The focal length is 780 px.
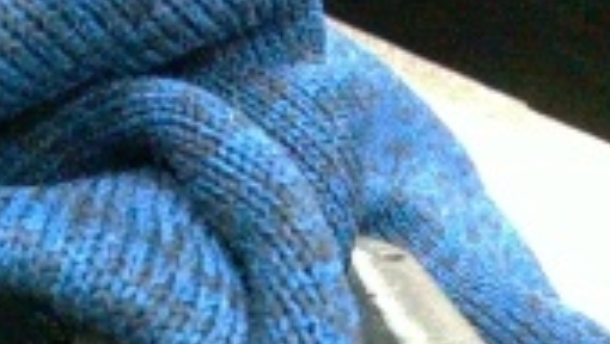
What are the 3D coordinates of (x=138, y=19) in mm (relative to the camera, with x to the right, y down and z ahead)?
(-18, -16, 82)

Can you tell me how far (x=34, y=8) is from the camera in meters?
0.076

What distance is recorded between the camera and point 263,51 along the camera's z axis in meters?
0.092

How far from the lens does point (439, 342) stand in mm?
82

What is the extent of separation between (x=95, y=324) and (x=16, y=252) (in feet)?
0.034

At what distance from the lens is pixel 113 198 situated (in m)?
0.079

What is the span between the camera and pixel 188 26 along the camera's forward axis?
8.5 cm

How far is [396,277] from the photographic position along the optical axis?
0.307 ft

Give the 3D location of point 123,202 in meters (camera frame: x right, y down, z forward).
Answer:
(-0.019, 0.003, 0.079)

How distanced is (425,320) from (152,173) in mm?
33

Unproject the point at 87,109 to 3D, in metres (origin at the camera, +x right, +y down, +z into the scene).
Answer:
(-0.024, -0.007, 0.083)

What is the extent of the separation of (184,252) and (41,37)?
2.6 cm

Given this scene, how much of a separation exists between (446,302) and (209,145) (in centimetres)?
3.2

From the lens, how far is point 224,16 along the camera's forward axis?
3.41 inches

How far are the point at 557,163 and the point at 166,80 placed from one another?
363 millimetres

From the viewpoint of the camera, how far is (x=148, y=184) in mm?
82

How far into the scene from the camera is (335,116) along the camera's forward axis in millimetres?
94
